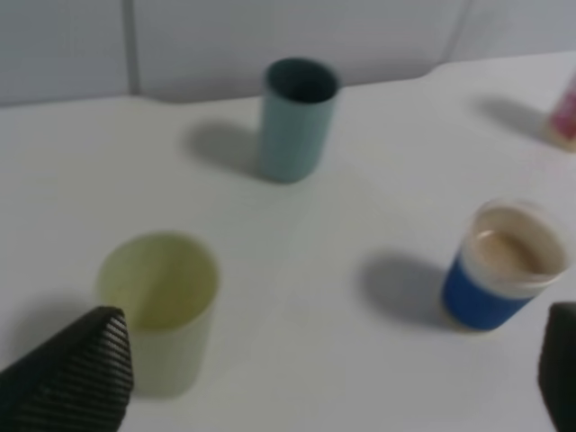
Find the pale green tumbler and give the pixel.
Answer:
(163,306)

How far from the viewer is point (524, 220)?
41.7 cm
